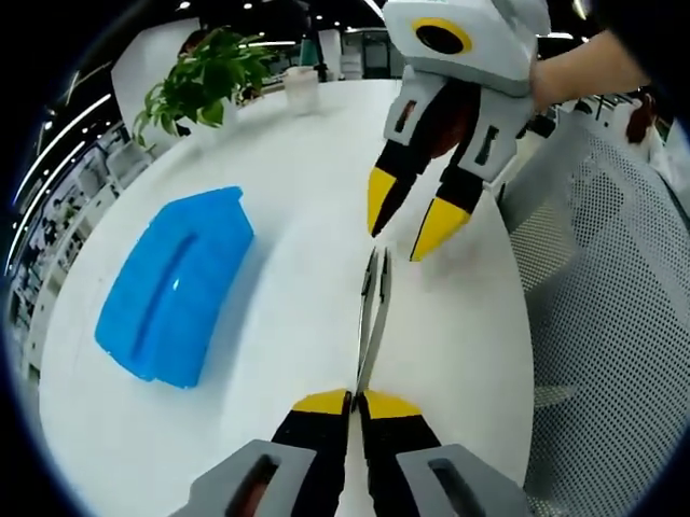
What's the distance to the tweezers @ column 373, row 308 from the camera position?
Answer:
Roughly 0.155m.
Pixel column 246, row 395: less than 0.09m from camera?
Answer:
No
